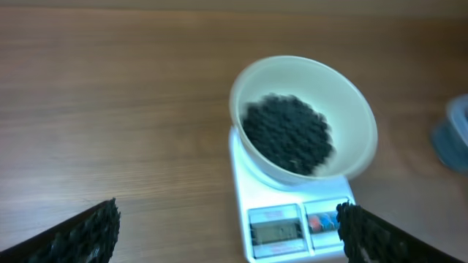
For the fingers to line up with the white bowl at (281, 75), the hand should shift 0.07 m right.
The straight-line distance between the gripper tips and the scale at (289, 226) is 0.22 m.
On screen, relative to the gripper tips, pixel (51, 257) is lower.
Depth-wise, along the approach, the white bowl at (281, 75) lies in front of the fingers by 0.26 m.
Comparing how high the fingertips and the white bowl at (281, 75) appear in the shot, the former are lower.
